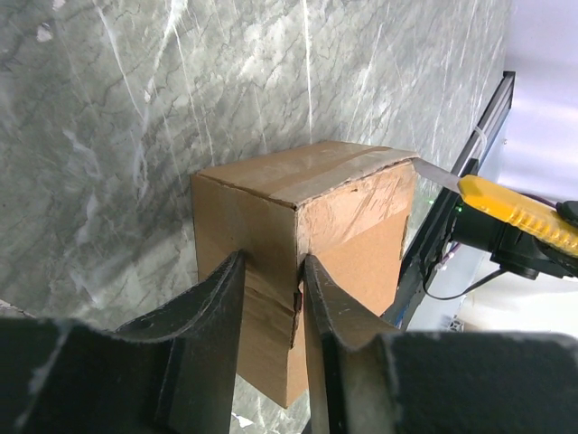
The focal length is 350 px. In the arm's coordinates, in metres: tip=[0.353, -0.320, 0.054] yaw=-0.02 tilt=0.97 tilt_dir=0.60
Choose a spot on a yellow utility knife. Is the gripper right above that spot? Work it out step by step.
Yellow utility knife: at (507, 205)
Going straight down, the gripper lands at: (209, 233)
Offset right in the image ≈ 0.093 m
Offset up in the image ≈ 0.016 m
Image right, in the arm's axes = (cos(yaw), sin(yaw)) = (cos(-0.02), sin(-0.02)) = (1.000, -0.020)
Image up, in the arm's axes = (-sin(yaw), cos(yaw)) = (0.020, 1.000)
Move = offset right × image right + offset up × image up = 0.093 × (1.000, -0.020) + 0.016 × (0.020, 1.000) = (0.093, 0.014) m
New position = tip + move = (0.353, -0.320) + (0.093, 0.014) = (0.446, -0.306) m
Distance to move = √(0.093² + 0.014²) = 0.094 m
Lined up (within 0.02 m)? 0.094 ≥ 0.02, so no
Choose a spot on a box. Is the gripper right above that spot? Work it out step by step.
Box: at (331, 201)
Going straight down, the gripper lands at: (209, 233)
Offset right in the image ≈ 0.013 m
Offset up in the image ≈ 0.027 m
Image right, in the arm's axes = (cos(yaw), sin(yaw)) = (cos(-0.02), sin(-0.02)) = (1.000, -0.020)
Image up, in the arm's axes = (-sin(yaw), cos(yaw)) = (0.020, 1.000)
Move = offset right × image right + offset up × image up = 0.013 × (1.000, -0.020) + 0.027 × (0.020, 1.000) = (0.014, 0.027) m
New position = tip + move = (0.353, -0.320) + (0.014, 0.027) = (0.367, -0.293) m
Distance to move = √(0.014² + 0.027²) = 0.030 m
Lined up (within 0.02 m)? 0.030 ≥ 0.02, so no
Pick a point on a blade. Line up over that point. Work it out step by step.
Blade: at (426, 169)
Going straight down, the gripper lands at: (209, 233)
Offset right in the image ≈ 0.091 m
Offset up in the image ≈ 0.027 m
Image right, in the arm's axes = (cos(yaw), sin(yaw)) = (cos(-0.02), sin(-0.02)) = (1.000, -0.020)
Image up, in the arm's axes = (-sin(yaw), cos(yaw)) = (0.020, 1.000)
Move = offset right × image right + offset up × image up = 0.091 × (1.000, -0.020) + 0.027 × (0.020, 1.000) = (0.092, 0.025) m
New position = tip + move = (0.353, -0.320) + (0.092, 0.025) = (0.445, -0.295) m
Distance to move = √(0.092² + 0.025²) = 0.095 m
Lined up before the move (within 0.02 m)? 0.095 ≥ 0.02, so no
